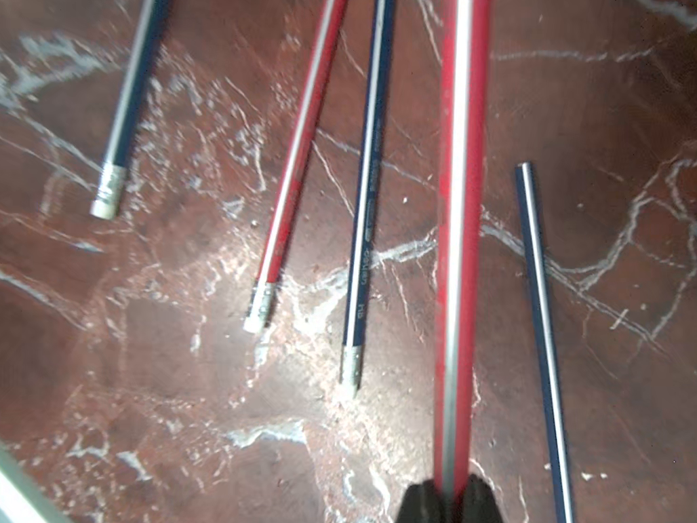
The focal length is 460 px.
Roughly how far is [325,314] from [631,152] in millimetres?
131

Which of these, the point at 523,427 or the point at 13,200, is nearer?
the point at 523,427

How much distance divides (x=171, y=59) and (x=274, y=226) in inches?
2.84

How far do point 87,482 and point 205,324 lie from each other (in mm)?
78

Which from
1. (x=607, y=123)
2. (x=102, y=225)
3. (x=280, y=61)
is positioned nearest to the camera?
(x=607, y=123)

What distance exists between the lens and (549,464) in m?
0.17

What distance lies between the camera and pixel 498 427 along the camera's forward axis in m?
0.17

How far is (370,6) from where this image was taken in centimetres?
17.1

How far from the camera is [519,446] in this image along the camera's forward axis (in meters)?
0.17

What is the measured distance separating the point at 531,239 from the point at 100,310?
0.17m

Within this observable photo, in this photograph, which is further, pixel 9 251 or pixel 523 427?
pixel 9 251

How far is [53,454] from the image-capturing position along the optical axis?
0.708 feet

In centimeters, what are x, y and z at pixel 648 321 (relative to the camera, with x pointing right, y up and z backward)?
(11.5, -2.2, -15.7)

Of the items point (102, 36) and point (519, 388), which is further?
point (102, 36)

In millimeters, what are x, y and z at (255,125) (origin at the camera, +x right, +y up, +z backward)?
(-33, 49, -185)

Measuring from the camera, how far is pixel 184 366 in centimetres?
20.0

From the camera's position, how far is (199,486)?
8.01 inches

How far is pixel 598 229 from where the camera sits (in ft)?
0.52

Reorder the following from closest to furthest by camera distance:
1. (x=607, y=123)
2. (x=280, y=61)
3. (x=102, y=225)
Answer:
(x=607, y=123), (x=280, y=61), (x=102, y=225)

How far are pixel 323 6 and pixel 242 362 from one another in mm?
131

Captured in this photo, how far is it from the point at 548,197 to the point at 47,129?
195 millimetres

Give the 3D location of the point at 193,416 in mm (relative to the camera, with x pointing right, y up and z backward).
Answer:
(-59, -57, -201)

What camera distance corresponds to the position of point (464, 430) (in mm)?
73
